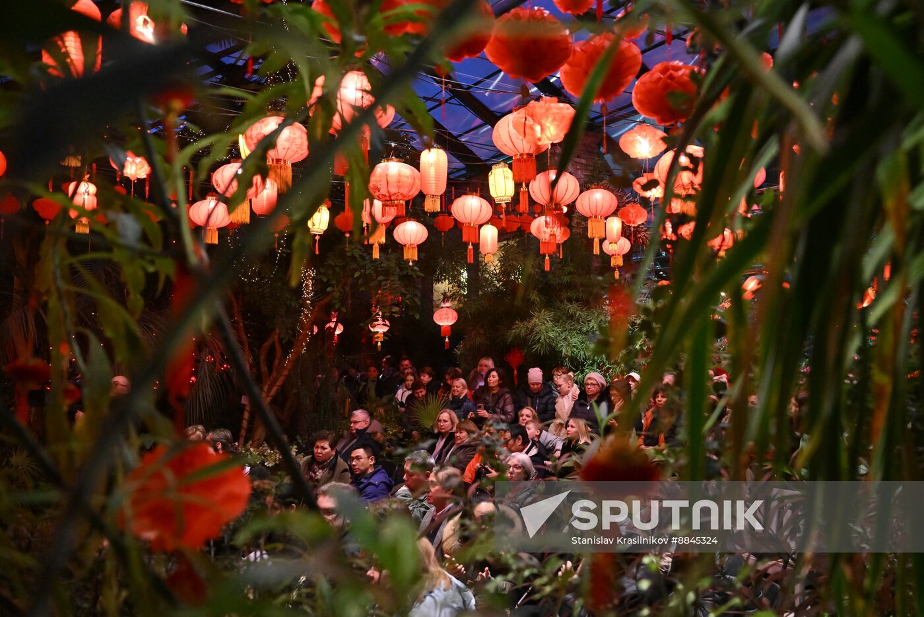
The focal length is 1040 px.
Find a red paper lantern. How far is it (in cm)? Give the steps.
Location: (528, 43)
Opposite edges: (487, 44), (570, 43)
Apparent size = √((570 - 487)² + (44 - 43)²) = 83 px
True size ≈ 37.5 cm
Depth = focal length × true size / apparent size = 1040 × 37.5 / 83 = 469.9 cm
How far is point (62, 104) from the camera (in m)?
1.707
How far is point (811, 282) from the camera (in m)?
2.253
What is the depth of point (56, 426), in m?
2.241
